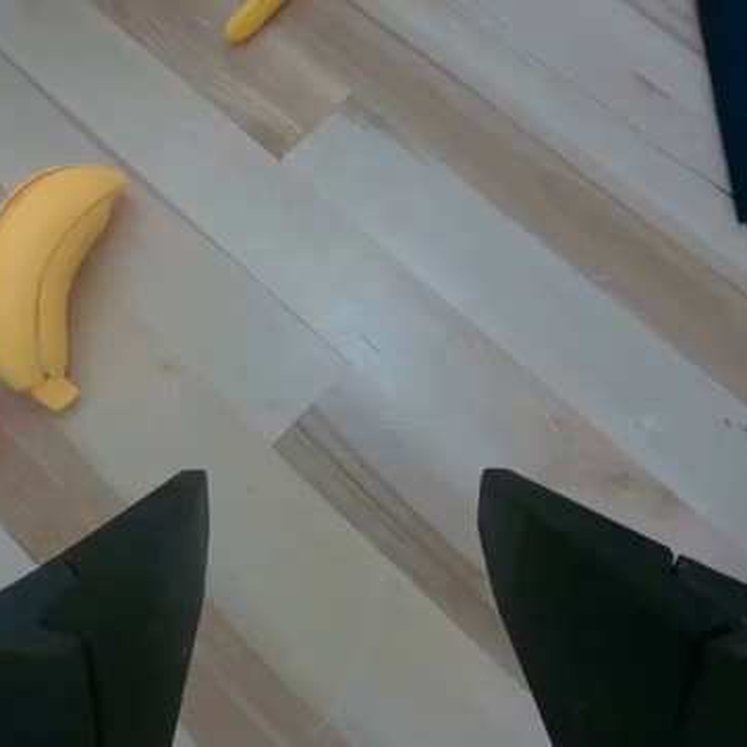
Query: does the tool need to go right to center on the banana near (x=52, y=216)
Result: no
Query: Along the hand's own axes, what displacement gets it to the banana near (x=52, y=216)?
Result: 0.095 meters to the left, 0.025 meters up, 0.155 meters forward
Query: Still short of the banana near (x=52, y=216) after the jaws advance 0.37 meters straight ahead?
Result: no
